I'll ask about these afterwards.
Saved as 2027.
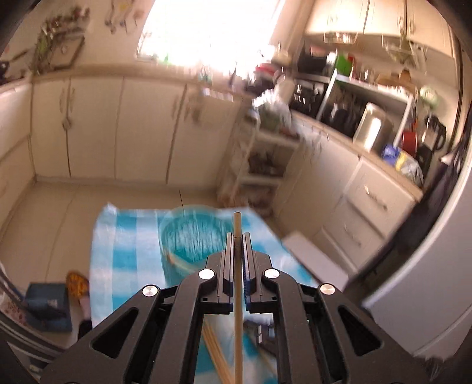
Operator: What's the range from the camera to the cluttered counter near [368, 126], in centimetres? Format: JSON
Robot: {"value_cm": 83.3}
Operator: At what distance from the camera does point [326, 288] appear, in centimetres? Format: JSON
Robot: {"value_cm": 6.5}
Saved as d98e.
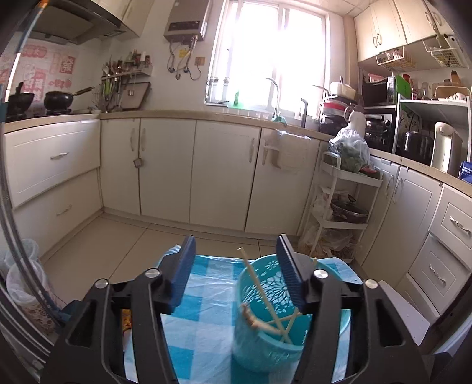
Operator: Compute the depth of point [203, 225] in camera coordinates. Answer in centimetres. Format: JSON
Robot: {"value_cm": 119.7}
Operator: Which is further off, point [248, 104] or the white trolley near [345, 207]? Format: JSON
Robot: {"value": "point [248, 104]"}
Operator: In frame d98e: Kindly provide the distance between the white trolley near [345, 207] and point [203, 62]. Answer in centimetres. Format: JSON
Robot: {"value_cm": 156.5}
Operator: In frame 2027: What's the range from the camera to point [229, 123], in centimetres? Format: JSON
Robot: {"value_cm": 110.5}
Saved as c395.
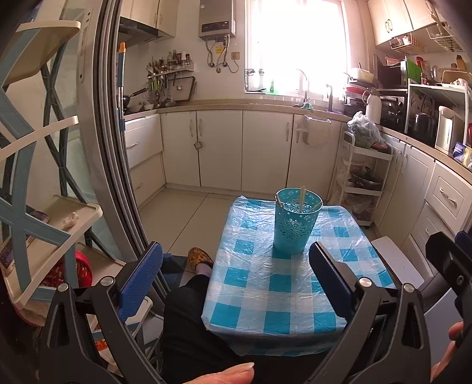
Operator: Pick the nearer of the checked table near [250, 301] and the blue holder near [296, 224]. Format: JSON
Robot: {"value": "checked table"}
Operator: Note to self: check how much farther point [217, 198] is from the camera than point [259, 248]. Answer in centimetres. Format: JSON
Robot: {"value_cm": 105.9}
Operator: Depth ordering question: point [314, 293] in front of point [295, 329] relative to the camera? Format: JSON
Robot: {"value": false}
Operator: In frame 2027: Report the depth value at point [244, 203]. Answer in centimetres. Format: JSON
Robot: {"value_cm": 123.6}
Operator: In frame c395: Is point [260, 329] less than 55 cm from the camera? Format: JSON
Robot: {"value": true}
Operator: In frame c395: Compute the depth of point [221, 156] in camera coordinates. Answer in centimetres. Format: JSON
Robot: {"value_cm": 144.1}
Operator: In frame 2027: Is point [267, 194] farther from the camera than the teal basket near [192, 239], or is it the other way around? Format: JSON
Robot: {"value": "point [267, 194]"}
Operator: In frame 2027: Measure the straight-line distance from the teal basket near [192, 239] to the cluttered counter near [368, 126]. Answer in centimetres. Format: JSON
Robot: {"value_cm": 114.2}
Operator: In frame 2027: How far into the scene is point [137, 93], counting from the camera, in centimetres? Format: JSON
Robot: {"value_cm": 79.9}
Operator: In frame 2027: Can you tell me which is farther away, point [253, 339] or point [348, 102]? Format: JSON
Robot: {"value": "point [348, 102]"}
